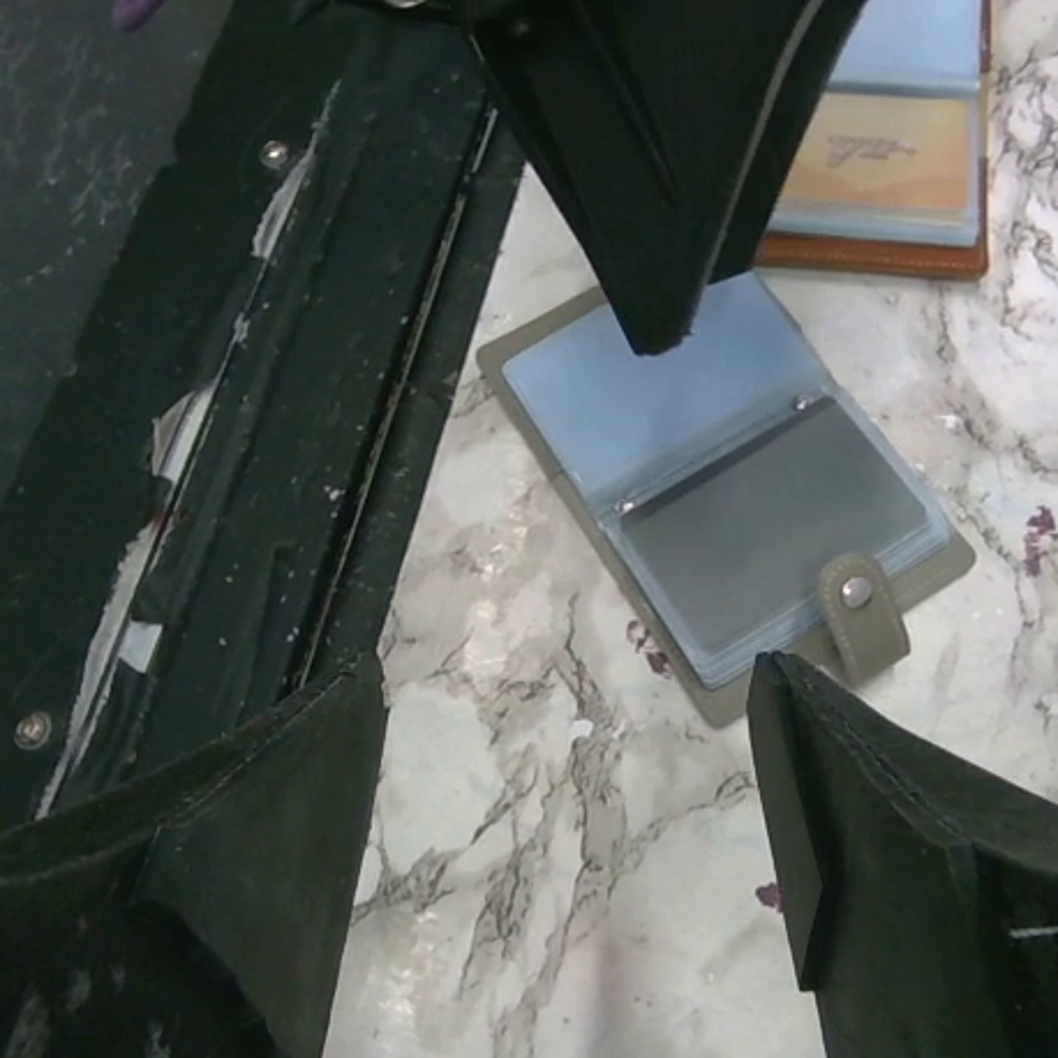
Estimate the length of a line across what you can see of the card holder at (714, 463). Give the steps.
Real size ≈ 10.0 cm
Opposite edges: (604, 558), (848, 399)
Size in pixels = √((848 − 604)² + (558 − 399)²) = 291 px
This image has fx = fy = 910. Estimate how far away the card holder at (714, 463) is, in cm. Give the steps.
Depth = focal length × real size ÷ size in pixels = 910 × 10.0 ÷ 291 = 31.3 cm
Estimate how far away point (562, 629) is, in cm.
30.0
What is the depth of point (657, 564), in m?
0.292
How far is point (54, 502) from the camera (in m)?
0.324
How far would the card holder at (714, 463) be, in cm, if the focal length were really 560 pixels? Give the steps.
Depth = focal length × real size ÷ size in pixels = 560 × 10.0 ÷ 291 = 19.2 cm
